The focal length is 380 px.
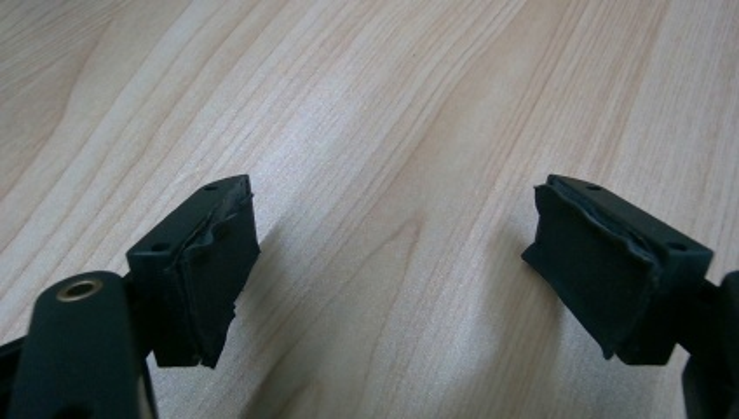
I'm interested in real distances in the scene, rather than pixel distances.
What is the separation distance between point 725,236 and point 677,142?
31mm

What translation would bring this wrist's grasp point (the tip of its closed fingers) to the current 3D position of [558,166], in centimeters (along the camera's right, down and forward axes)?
(4.7, -1.5, 0.2)

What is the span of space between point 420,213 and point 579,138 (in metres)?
0.057

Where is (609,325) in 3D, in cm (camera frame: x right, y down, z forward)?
(4.5, 2.1, 7.0)

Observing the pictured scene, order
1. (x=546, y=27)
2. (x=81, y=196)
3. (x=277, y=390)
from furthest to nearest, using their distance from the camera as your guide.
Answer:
(x=546, y=27)
(x=81, y=196)
(x=277, y=390)

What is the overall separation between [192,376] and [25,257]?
0.059m

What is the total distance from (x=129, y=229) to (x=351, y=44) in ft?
0.304

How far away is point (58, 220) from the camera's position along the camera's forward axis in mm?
106

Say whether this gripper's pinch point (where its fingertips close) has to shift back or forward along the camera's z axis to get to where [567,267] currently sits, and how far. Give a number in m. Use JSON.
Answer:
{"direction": "back", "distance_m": 0.031}

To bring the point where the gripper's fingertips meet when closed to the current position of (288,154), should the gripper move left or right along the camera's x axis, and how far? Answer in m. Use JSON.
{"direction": "left", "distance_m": 0.034}

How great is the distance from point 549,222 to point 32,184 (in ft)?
0.468

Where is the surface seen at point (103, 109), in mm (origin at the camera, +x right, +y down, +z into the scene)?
(-86, -33, 122)

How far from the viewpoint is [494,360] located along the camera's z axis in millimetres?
91

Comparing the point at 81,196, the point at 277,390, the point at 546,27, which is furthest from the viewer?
the point at 546,27

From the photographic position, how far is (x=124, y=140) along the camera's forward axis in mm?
117

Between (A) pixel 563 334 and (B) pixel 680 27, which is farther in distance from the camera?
(B) pixel 680 27

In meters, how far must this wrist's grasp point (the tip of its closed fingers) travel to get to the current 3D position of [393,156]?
0.019

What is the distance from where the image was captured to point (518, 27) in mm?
137

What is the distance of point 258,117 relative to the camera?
0.395 ft

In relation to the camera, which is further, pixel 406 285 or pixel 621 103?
pixel 621 103

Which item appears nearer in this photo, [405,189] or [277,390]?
[277,390]

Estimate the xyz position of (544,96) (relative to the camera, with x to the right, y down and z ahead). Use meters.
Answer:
(0.058, -0.037, 0.124)

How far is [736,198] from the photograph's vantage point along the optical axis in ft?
0.358

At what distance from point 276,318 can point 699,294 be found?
0.282ft

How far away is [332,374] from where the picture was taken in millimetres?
90

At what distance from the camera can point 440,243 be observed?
0.339 feet

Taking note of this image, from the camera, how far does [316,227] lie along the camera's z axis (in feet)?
0.345
